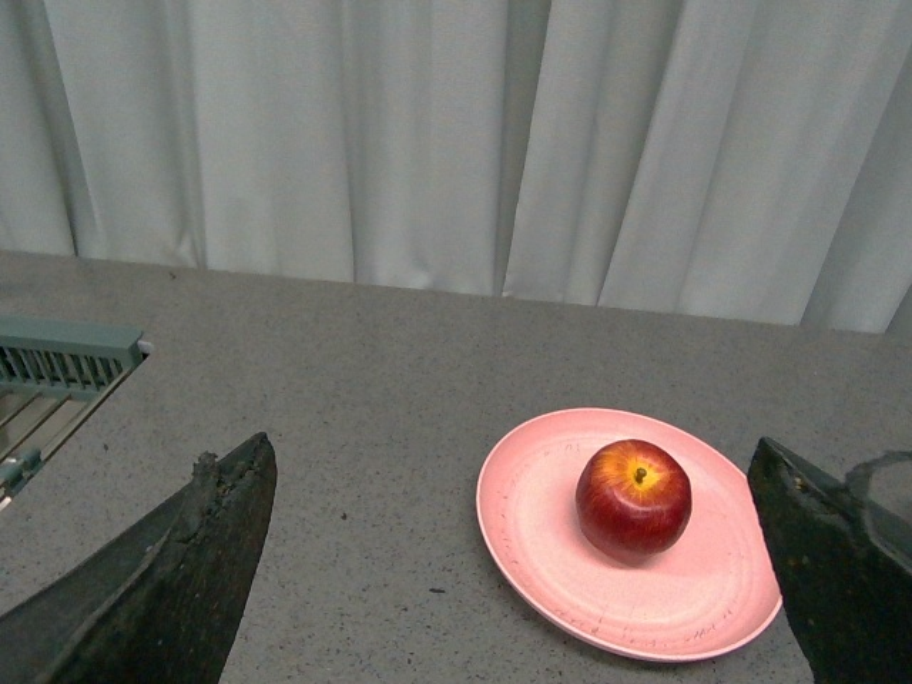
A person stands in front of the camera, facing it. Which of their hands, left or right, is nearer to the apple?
left

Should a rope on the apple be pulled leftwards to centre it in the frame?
yes

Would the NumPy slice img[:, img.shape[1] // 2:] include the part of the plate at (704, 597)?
yes

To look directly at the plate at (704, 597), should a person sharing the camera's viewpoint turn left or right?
right

